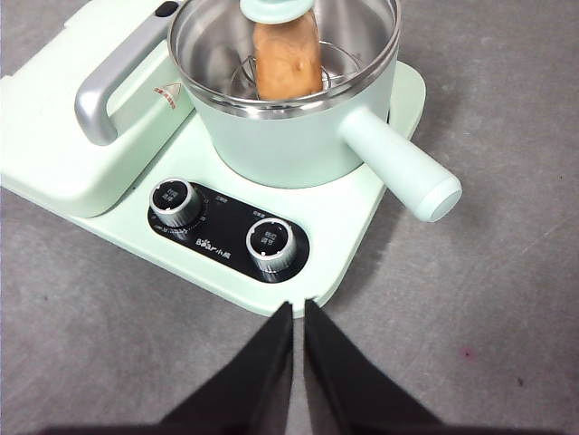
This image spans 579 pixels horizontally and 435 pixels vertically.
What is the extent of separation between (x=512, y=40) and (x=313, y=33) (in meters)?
0.298

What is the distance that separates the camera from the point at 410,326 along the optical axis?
12.30 inches

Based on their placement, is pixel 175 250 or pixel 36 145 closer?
pixel 175 250

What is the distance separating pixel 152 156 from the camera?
341mm

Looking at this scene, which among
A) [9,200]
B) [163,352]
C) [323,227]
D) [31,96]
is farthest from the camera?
[9,200]

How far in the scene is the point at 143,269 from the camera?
1.186 ft

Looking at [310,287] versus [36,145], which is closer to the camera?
[310,287]

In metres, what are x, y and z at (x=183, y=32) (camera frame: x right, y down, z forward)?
(-0.080, -0.130, 0.291)

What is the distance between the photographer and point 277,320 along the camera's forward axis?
0.106m

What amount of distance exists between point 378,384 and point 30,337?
36.1cm

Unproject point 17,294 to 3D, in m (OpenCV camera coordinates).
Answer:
(-0.247, 0.070, 0.362)

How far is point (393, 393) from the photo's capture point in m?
0.074

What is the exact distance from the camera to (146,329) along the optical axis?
13.15 inches

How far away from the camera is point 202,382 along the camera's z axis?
1.009ft

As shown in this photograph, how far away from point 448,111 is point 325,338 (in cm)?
37.5

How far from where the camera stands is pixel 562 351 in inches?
11.49

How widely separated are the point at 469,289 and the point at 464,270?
0.016 m

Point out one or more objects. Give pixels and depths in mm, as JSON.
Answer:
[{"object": "orange-brown potato", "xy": [288, 56], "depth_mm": 272}, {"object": "small steamer", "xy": [298, 136], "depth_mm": 265}]
